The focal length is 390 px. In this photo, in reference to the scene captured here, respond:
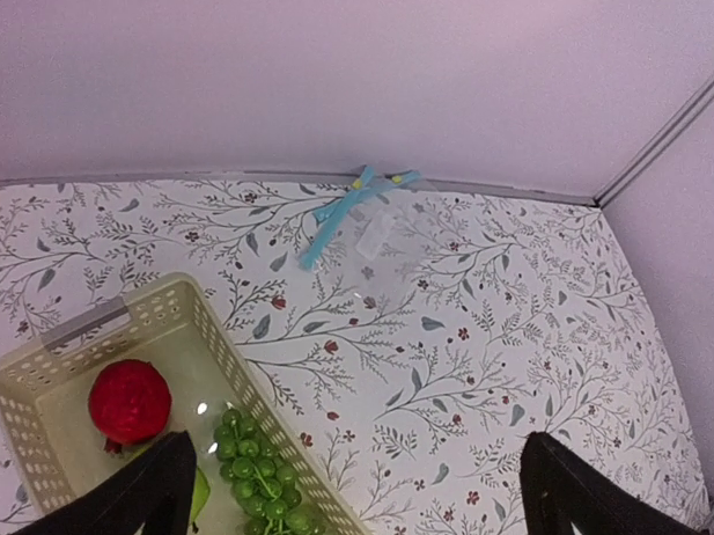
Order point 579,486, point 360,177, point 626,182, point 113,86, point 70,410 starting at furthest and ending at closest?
point 626,182 → point 360,177 → point 113,86 → point 70,410 → point 579,486

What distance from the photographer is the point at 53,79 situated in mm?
302

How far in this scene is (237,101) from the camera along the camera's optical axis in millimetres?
413

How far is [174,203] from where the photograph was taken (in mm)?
442

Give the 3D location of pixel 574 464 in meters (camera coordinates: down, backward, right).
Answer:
(0.045, -0.073, 0.049)

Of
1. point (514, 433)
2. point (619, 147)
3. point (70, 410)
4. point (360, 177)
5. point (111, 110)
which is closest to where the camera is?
point (70, 410)

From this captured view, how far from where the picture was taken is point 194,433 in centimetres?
32.5

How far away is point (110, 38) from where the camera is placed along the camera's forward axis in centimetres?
29.3

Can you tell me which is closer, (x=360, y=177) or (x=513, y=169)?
(x=360, y=177)

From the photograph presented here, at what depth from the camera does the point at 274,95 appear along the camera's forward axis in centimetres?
42.0

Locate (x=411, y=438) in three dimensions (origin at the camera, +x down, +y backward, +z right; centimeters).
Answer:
(18.1, -39.1, 5.8)

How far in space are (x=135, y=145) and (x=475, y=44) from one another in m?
0.432

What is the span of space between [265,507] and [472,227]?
47.1 centimetres

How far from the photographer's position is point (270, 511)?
0.914ft

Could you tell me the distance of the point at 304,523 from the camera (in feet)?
0.894

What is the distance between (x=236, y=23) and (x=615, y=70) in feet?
1.777

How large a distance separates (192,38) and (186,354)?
317 millimetres

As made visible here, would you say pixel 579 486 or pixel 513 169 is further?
pixel 513 169

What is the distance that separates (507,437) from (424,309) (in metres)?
0.190

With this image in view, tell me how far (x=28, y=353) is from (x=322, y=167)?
43.1 cm

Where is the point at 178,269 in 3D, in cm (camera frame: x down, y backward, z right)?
(0.3, -40.4, -19.6)

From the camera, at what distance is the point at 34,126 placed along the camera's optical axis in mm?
339

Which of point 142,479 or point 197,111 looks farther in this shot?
point 197,111
